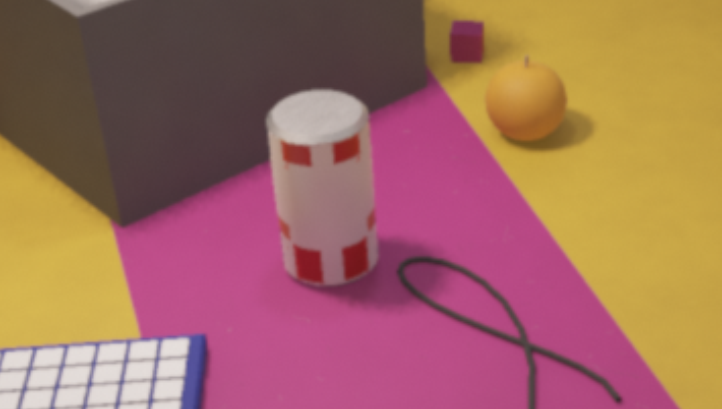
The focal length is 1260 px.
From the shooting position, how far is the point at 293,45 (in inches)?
38.80

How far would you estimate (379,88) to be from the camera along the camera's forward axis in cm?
106.5

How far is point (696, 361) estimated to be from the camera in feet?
2.58

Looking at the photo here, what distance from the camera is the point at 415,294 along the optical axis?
2.818 feet

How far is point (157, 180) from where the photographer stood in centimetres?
95.5

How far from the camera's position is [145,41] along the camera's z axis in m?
0.90

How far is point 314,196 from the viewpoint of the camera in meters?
0.83

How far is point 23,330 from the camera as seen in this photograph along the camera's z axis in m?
0.86
